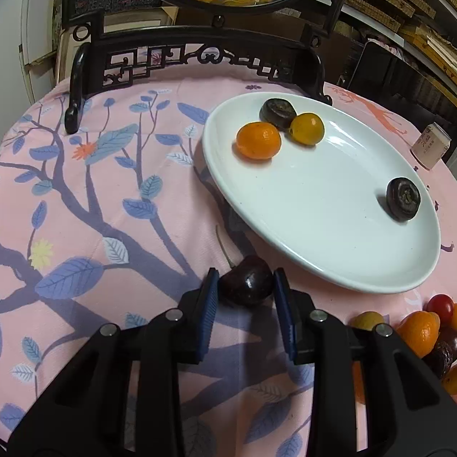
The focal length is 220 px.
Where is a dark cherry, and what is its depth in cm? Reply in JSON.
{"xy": [247, 285], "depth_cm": 11.1}
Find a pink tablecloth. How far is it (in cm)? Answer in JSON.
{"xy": [108, 219], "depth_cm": 13.4}
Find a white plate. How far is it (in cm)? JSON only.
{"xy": [320, 219], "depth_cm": 17.1}
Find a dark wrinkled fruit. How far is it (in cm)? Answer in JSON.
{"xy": [278, 112], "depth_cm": 21.8}
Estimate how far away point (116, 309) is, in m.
0.104
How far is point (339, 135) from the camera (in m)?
0.258
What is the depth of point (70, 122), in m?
0.168
